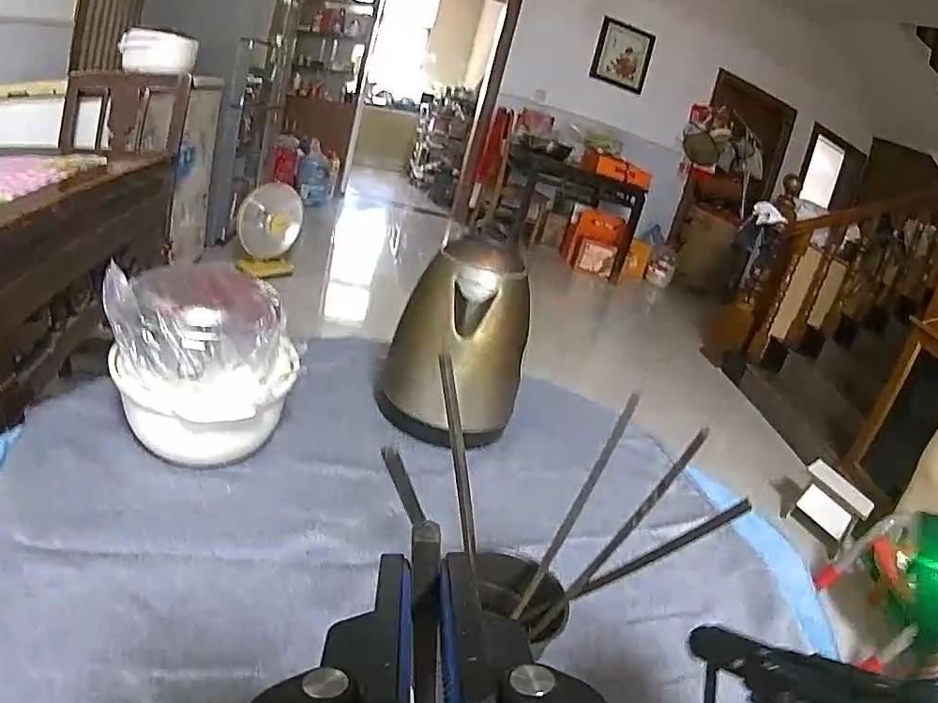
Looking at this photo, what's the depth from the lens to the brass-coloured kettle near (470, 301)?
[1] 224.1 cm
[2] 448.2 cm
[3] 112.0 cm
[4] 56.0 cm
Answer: 4
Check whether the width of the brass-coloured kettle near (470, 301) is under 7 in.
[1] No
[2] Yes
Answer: 2
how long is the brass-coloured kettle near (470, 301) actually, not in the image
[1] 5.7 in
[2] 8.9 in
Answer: 2
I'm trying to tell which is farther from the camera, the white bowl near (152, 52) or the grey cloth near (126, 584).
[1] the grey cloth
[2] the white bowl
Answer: 2
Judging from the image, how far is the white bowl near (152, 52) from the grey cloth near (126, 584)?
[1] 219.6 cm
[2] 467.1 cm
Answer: 1
